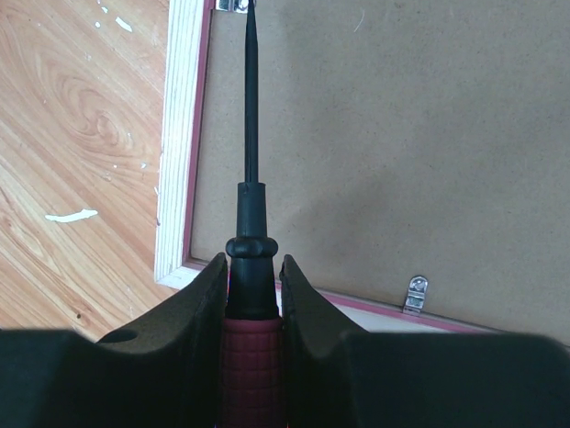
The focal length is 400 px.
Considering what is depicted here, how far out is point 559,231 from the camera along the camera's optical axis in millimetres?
172

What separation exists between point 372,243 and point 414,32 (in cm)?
9.2

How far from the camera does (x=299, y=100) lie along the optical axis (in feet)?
0.567

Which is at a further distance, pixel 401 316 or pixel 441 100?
pixel 401 316

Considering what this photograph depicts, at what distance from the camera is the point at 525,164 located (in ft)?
0.542

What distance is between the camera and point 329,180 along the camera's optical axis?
0.182 meters

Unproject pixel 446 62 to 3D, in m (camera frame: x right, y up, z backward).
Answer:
(0.064, 0.060, -0.157)

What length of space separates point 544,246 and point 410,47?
0.104 metres

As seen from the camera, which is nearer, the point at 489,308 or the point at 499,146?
the point at 499,146

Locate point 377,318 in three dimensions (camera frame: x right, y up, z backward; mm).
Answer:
(45, -51, -196)

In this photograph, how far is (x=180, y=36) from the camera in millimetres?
173

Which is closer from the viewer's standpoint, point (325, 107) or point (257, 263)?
point (257, 263)

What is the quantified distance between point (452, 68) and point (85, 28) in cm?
16.4

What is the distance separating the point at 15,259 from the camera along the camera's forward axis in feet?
0.765

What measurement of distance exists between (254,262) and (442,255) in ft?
0.345

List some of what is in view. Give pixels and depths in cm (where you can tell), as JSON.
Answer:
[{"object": "red-handled screwdriver", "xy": [251, 131], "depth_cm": 13.1}, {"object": "metal clip", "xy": [233, 2]}]

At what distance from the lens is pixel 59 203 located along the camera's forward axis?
0.215m

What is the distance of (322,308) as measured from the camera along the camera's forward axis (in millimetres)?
93
